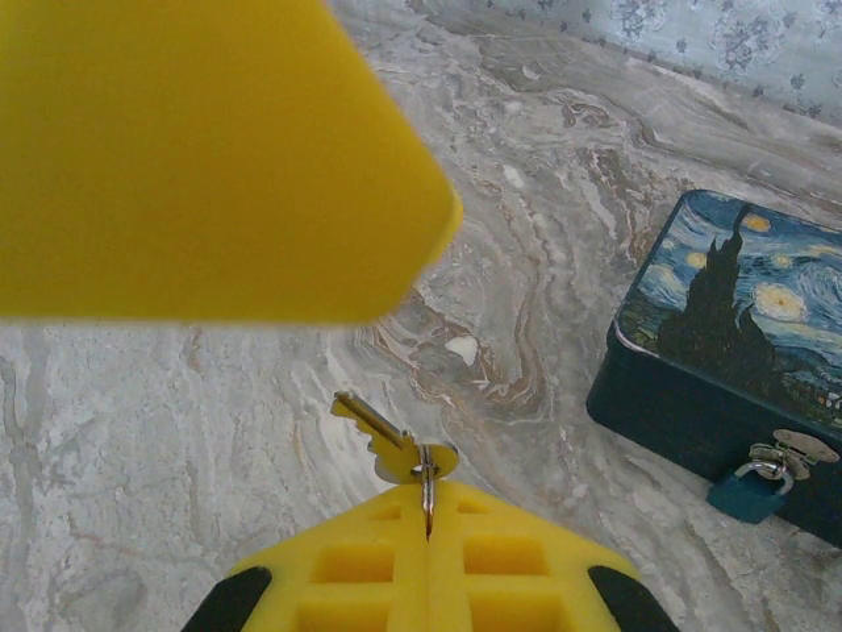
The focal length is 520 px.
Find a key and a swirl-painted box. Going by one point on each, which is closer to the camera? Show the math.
Key: at (396, 448), depth ≈ 8.7 cm
Swirl-painted box: at (724, 356), depth ≈ 21.8 cm
Depths: 8.7 < 21.8
Closer to the camera: key
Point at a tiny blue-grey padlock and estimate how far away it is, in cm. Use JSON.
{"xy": [750, 497], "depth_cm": 23.3}
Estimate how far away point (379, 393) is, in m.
0.299
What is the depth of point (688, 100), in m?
0.490
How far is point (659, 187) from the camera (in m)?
0.410
